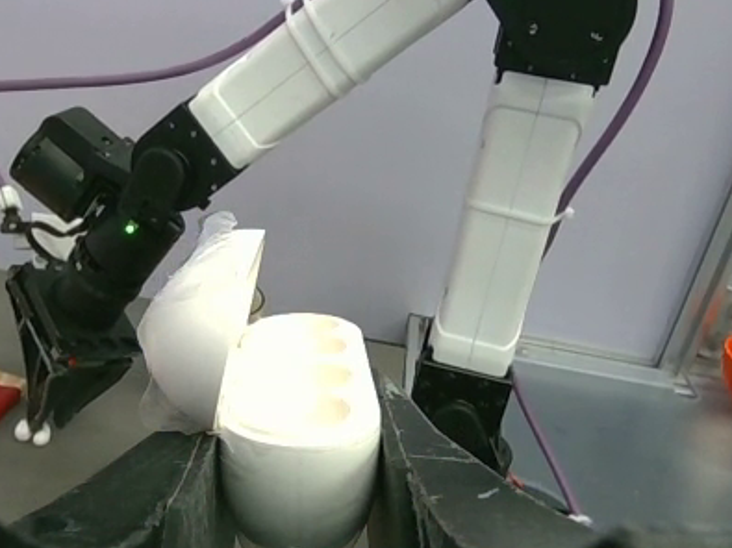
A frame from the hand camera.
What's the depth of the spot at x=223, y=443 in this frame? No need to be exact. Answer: 11 cm
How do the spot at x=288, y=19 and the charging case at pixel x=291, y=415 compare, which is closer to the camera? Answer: The charging case at pixel x=291, y=415
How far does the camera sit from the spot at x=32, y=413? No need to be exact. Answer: 55 cm
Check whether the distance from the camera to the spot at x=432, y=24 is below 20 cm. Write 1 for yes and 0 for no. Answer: 0
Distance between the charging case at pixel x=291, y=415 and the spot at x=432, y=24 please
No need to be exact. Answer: 35 cm
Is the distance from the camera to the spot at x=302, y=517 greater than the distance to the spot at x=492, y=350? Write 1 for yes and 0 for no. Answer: 0
